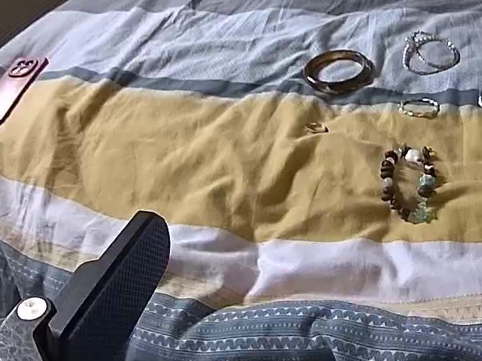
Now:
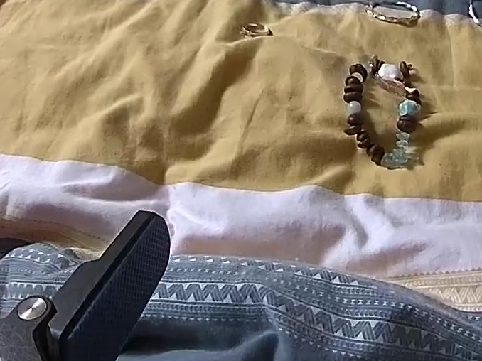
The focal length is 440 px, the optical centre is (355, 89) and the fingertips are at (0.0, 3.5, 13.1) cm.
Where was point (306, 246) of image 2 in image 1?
[353, 279]
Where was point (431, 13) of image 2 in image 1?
[448, 107]
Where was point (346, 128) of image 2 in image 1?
[382, 196]
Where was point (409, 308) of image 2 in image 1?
[422, 324]
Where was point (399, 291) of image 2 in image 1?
[416, 313]
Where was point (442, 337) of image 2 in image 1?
[445, 345]
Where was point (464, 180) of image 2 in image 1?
[466, 228]
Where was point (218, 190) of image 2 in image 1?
[293, 243]
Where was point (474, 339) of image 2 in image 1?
[468, 346]
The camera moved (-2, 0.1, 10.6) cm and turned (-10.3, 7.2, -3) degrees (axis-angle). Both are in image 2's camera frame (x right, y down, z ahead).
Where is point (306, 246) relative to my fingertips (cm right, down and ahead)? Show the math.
Match in image 1: (353, 279)
Lens distortion: too large to triangulate
Depth ~ 20.2 cm
Right of the camera ~ -2.4 cm
Down from the camera ~ 7.6 cm
Offset = (right, down, depth) - fingertips = (-2.4, 7.6, 20.2) - (0.0, 3.5, 13.1) = (-2.4, 4.1, 7.1) cm
Between the fingers? no
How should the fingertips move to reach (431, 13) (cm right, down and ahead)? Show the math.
Match in image 1: (448, 107)
Lens distortion: small
Corrected for the turn = (448, 107) rotated by (10.3, -7.2, 3) degrees = (393, 31)
Shift in x = 393 - 431 = -38 px
Pixels from centre = 393 - 355 = 38 px
Depth = (focal length * move right - pixels from centre * move ahead) / shift = (440 * (-2) - 38 * 10.6) / (-38) = (-880 - 402.8) / (-38) = -1282.8 / (-38) = 33.8 cm
Right of the camera = (x - centre x) * depth / focal length = (431 - 355) * 33.8 / 440 = 5.8 cm
Down from the camera = (y - centre y) * depth / focal length = (13 - 89) * 33.8 / 440 = -5.8 cm
Offset = (right, down, depth) - fingertips = (5.8, -5.8, 33.8) - (0.0, 3.5, 13.1) = (5.8, -9.3, 20.7) cm
Between the fingers? no
